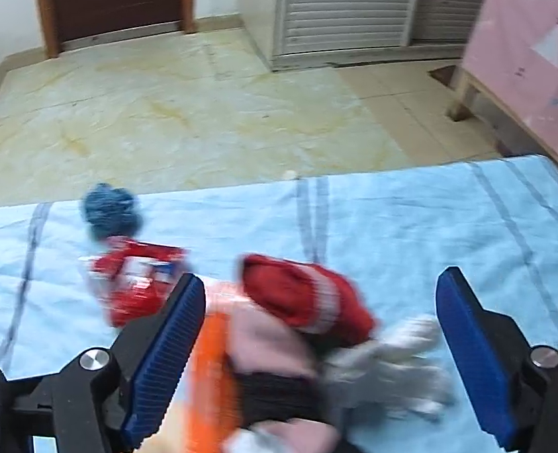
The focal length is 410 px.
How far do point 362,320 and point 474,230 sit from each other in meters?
0.153

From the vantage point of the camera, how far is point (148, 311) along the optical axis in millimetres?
210

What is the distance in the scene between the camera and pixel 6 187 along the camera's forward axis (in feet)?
4.311

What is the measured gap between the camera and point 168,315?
0.312ft

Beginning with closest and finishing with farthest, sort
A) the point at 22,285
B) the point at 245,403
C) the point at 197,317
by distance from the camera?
the point at 197,317
the point at 245,403
the point at 22,285

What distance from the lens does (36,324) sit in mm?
224

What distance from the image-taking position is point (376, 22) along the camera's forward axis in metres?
1.828

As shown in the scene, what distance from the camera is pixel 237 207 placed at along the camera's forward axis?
0.976ft

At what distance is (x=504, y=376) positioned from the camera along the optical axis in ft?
0.222

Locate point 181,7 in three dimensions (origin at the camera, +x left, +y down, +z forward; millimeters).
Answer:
(596, -1240, 2058)

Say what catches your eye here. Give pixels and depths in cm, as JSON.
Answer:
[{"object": "red roll", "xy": [309, 298], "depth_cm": 17.4}, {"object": "white crumpled rag", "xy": [392, 364], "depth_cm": 19.1}, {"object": "orange packet", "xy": [210, 407], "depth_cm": 17.6}, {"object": "red wrapper", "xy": [137, 278], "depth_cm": 22.0}, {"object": "blue pom-pom", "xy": [108, 207], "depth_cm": 26.2}]

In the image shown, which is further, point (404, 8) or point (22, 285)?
point (404, 8)

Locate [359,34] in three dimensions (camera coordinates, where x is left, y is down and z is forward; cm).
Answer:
(-40.0, -96.6, 186.2)

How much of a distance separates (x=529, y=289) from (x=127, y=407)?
0.284 metres

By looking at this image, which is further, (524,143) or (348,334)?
(524,143)

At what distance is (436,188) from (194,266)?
0.651 ft

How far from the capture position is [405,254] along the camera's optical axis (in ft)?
0.910

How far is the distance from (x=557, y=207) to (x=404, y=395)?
9.40 inches
